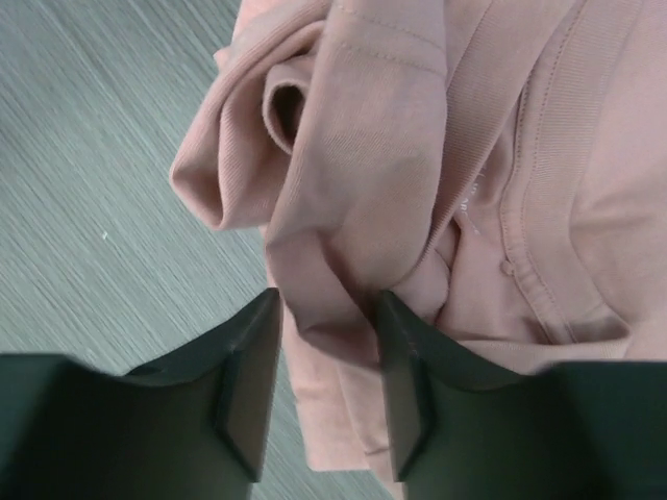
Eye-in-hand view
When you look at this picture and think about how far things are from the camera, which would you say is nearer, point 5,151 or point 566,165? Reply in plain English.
Pretty sure it's point 566,165.
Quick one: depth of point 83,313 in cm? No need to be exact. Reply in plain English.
It's about 23 cm away.
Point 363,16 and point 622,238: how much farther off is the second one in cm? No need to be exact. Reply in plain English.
Around 7 cm, I think.
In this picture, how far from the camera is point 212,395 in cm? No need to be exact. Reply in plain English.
8 cm, roughly.
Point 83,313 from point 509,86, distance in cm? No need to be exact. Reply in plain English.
Around 24 cm, point to point.
